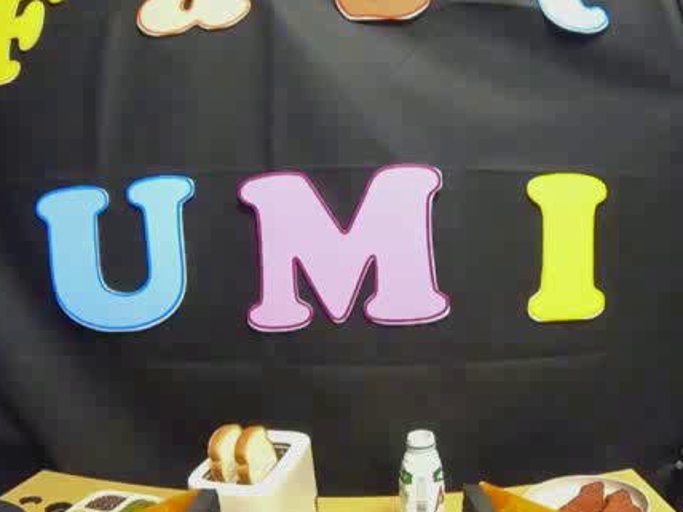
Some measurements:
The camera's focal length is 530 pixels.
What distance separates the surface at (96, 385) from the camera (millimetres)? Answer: From the viewpoint of this photo, the surface at (96, 385) is 889 millimetres away.
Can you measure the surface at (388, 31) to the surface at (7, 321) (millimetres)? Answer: A straight line from the surface at (388, 31) to the surface at (7, 321) would be 1007 millimetres long.
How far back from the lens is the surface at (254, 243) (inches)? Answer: Along the camera's viewing axis, the surface at (254, 243) is 35.8 inches out.
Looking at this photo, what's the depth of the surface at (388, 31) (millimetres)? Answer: From where the picture was taken, the surface at (388, 31) is about 938 millimetres away.
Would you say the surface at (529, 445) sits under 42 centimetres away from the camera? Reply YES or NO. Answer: NO
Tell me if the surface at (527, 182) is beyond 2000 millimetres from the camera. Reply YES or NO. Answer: NO
